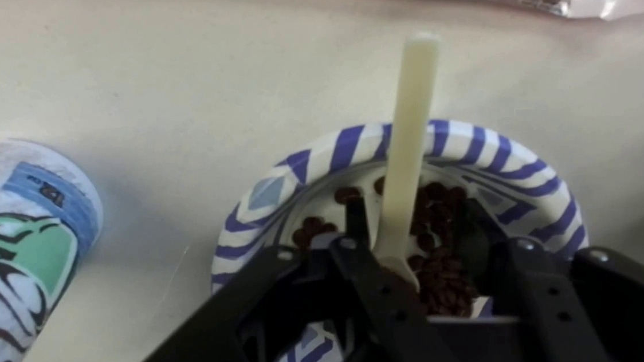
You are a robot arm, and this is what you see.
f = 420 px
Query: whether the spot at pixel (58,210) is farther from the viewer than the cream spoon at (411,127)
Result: Yes
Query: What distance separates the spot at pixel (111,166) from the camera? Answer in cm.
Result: The depth is 17.9cm.
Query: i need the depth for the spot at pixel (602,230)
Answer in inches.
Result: Approximately 7.7in.
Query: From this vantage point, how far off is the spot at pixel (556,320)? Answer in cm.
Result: 8.5cm from the camera.
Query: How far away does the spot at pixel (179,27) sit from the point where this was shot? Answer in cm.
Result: 15.5cm, roughly.
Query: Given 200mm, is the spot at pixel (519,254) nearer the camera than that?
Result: Yes
